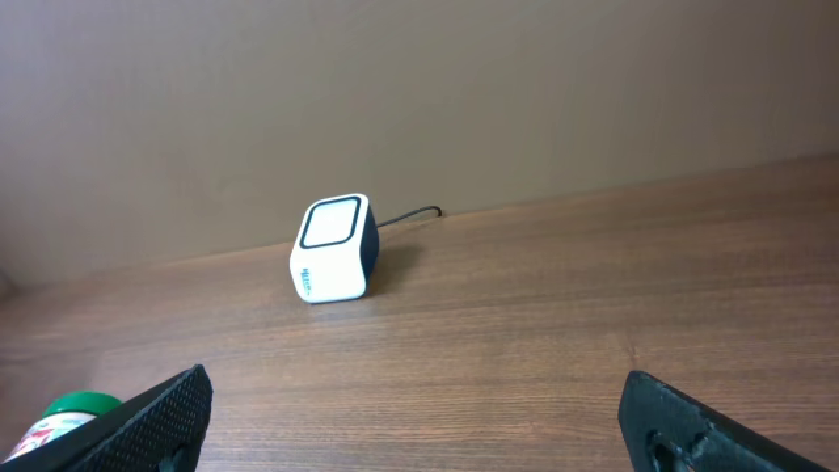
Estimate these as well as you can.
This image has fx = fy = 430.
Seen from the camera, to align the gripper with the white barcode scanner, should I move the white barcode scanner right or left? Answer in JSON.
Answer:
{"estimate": "right"}
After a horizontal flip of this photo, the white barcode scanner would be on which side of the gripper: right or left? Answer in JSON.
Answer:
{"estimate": "right"}
